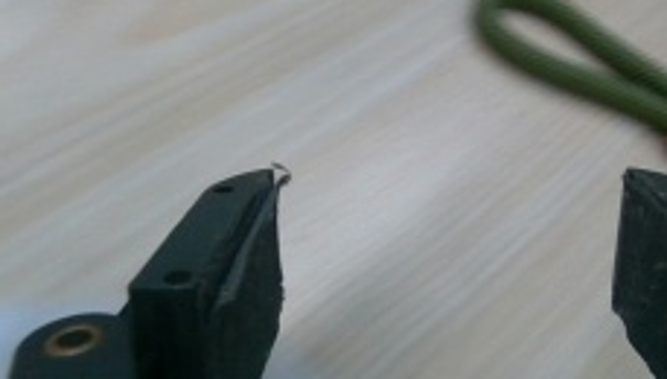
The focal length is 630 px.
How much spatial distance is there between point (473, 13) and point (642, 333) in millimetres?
128

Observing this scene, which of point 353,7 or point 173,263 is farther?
point 353,7

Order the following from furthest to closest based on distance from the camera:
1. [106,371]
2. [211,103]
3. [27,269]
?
[211,103] → [27,269] → [106,371]

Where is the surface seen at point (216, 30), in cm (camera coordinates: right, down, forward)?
(-3.2, -4.5, 17.9)

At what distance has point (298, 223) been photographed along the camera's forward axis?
0.152 meters

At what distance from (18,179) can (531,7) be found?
0.150 meters

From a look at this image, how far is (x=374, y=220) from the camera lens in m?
0.154

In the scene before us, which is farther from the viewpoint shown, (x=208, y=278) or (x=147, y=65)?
(x=147, y=65)

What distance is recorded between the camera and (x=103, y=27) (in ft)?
0.582

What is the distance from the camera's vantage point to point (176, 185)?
0.155 m

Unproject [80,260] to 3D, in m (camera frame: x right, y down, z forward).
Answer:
(-0.055, 0.015, 0.144)

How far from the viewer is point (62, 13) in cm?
17.8

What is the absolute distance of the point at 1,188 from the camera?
152 millimetres

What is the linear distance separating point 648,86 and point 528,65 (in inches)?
1.46

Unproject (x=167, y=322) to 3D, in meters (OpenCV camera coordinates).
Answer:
(-0.018, 0.014, 0.070)

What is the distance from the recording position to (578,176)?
16.4 centimetres

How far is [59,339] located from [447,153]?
11.4 cm

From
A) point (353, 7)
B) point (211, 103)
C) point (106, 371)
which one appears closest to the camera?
point (106, 371)

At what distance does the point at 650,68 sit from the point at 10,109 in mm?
175

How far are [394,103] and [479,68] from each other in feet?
0.097

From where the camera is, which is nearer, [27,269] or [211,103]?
[27,269]

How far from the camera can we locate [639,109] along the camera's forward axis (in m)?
0.173

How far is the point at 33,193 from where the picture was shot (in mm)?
152
